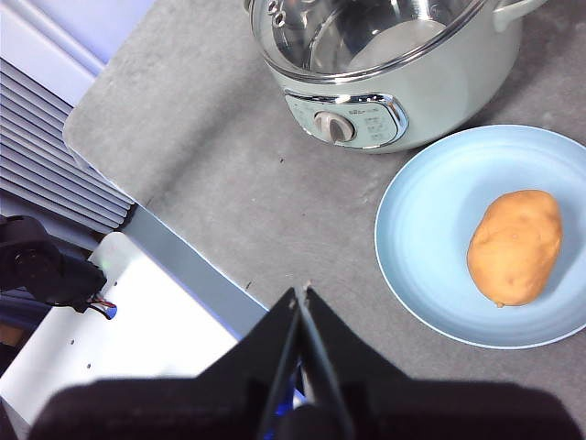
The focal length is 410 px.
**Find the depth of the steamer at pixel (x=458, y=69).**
33.9 centimetres

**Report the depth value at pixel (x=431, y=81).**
33.9 centimetres

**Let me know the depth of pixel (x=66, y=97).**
136.5 centimetres

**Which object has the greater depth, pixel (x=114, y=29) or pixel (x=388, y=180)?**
pixel (x=114, y=29)

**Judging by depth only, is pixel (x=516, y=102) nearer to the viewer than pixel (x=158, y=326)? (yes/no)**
yes

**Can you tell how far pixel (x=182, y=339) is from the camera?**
47.2 centimetres

